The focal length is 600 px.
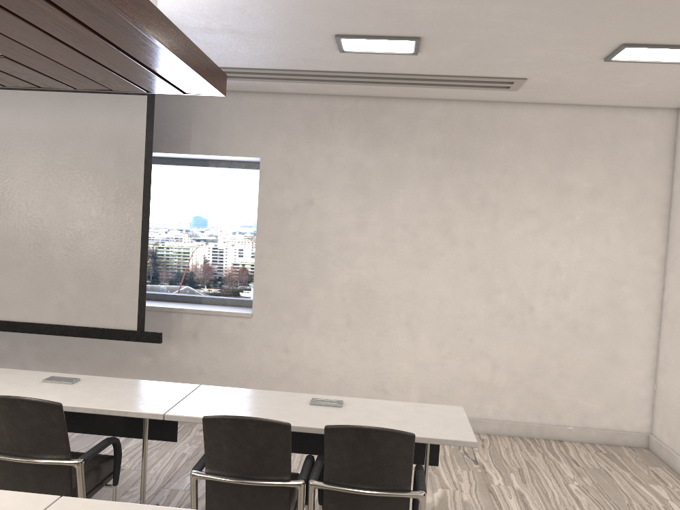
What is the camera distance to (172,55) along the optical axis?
269 centimetres

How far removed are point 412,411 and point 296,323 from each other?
241 centimetres

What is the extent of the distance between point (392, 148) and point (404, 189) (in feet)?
1.26

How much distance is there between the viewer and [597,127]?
17.1 ft

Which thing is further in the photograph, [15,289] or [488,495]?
[15,289]

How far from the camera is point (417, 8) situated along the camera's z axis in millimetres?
3214

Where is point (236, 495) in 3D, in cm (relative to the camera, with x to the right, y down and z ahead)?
(-45, 104, 261)

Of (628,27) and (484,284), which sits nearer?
(628,27)

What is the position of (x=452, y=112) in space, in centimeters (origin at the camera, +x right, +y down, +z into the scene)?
(99, -125, 532)

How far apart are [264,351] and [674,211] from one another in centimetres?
375

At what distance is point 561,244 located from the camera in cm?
528

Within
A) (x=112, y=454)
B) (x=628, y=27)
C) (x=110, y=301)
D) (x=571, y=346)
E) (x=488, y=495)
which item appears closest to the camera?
(x=628, y=27)

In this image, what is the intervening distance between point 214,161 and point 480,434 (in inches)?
140

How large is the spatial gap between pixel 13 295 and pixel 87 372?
106cm

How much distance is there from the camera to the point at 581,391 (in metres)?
5.31

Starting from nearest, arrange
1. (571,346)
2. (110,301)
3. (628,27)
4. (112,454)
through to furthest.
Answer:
(628,27) < (112,454) < (110,301) < (571,346)

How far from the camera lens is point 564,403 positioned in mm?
5325

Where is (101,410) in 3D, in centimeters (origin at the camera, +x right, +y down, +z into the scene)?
(-118, 77, 297)

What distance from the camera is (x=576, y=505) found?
13.2 feet

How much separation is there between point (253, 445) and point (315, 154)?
11.0ft

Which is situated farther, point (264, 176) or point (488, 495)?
point (264, 176)

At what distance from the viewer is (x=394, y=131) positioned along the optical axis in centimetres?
536

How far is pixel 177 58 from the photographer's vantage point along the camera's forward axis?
2.73m
